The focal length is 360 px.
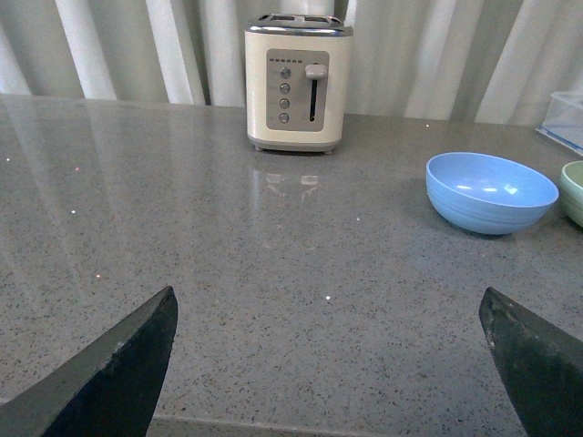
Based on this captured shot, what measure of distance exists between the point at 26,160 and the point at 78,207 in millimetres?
189

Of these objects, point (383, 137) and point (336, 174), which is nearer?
point (336, 174)

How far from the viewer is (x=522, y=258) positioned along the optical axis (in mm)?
369

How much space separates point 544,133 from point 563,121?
0.044m

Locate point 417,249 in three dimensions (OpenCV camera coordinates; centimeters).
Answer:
(13.1, 2.7, 37.6)

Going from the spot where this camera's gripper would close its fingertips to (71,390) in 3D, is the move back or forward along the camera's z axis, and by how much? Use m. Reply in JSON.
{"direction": "back", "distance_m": 0.039}

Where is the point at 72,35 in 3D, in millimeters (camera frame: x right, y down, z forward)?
(-440, -380, 725)

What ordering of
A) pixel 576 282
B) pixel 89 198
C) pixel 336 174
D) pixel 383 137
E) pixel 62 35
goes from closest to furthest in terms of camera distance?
pixel 576 282 → pixel 89 198 → pixel 336 174 → pixel 383 137 → pixel 62 35

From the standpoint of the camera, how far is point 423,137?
26.79 inches

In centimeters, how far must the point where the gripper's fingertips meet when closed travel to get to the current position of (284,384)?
16.5

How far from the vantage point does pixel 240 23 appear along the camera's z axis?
0.696 meters

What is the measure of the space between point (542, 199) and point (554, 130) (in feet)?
1.419

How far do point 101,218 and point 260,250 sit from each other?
188mm

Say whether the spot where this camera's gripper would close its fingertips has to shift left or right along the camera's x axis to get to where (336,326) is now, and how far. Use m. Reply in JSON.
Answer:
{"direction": "right", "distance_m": 0.027}

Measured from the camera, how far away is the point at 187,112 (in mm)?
756

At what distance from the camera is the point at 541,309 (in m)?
0.310

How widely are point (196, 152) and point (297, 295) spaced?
35.0 centimetres

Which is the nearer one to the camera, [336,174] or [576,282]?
[576,282]

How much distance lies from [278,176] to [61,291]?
0.983 feet

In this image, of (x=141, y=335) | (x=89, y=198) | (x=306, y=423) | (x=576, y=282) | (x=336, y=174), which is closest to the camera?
(x=141, y=335)

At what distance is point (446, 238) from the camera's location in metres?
0.395

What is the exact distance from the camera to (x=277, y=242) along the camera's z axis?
0.378m

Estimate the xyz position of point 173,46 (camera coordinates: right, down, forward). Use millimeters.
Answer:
(-236, -355, 725)

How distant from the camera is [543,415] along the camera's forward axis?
7.9 centimetres

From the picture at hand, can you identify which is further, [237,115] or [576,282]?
[237,115]

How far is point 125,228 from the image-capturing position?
1.274 ft

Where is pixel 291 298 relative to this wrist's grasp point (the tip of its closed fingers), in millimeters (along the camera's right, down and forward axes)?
(-8, 42, 208)
